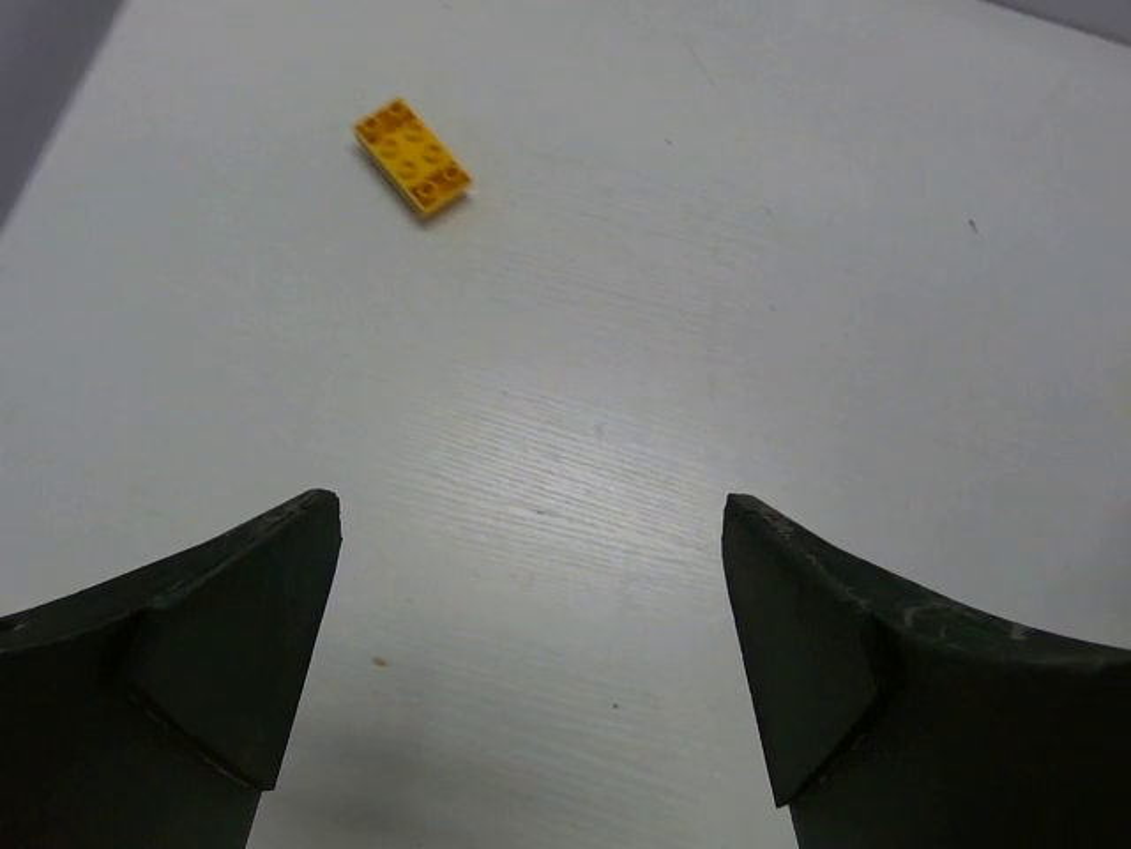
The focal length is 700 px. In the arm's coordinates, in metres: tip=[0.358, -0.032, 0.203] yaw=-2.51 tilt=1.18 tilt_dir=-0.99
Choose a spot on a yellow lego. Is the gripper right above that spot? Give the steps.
Yellow lego: at (402, 145)
Where the gripper would land: (488, 581)
Gap right in the picture ≈ -0.054 m
Gap up in the picture ≈ 0.221 m
Picture right, in the arm's axes = (cos(yaw), sin(yaw)) = (cos(-2.51), sin(-2.51)) = (-0.807, -0.590)
Picture up, in the arm's axes = (-sin(yaw), cos(yaw)) = (0.590, -0.807)
Move = gap right × picture right + gap up × picture up = -0.054 × (-0.807, -0.590) + 0.221 × (0.590, -0.807) = (0.174, -0.146) m
Goal = tip + move = (0.358, -0.032) + (0.174, -0.146) = (0.532, -0.178) m
Distance to move = √(0.174² + (-0.146)²) = 0.227 m
Lined up (within 0.02 m)? 0.227 ≥ 0.02, so no
